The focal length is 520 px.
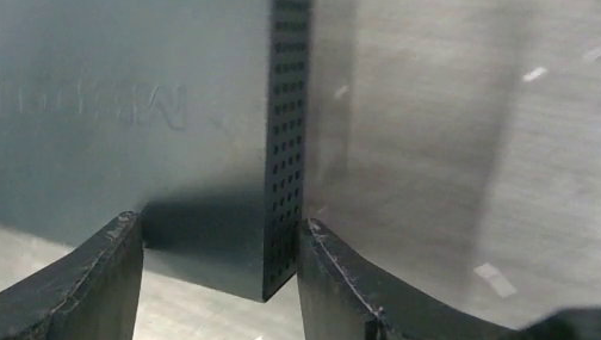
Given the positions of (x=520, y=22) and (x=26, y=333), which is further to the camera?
(x=520, y=22)

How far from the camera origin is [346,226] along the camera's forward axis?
14.8 centimetres

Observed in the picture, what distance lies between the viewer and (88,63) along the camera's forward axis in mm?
138

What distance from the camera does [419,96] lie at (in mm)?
134

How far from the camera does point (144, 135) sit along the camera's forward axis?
0.137 meters

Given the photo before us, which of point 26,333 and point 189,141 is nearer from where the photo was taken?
point 26,333

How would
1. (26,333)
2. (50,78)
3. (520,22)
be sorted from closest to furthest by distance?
(26,333), (520,22), (50,78)

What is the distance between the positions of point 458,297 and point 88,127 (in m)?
0.112

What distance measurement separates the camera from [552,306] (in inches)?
5.21

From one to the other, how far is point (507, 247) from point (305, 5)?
0.078m

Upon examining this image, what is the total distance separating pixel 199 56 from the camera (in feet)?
0.413

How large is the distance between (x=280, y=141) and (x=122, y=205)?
0.173 feet

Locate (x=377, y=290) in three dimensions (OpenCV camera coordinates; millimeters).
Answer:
(13, 21, 93)

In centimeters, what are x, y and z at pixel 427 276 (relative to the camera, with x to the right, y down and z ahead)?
(3.3, 2.8, 14.2)

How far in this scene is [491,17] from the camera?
124 mm

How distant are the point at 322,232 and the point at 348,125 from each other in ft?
0.101

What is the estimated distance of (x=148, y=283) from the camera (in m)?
0.182

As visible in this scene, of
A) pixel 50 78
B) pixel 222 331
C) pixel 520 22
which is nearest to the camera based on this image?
pixel 520 22

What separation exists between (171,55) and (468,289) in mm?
97

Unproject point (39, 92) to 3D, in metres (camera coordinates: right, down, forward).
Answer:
(-0.079, -0.024, 0.148)

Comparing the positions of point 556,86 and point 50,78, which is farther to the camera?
point 50,78

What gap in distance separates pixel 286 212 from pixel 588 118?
0.073 meters

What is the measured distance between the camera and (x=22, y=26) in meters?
0.143
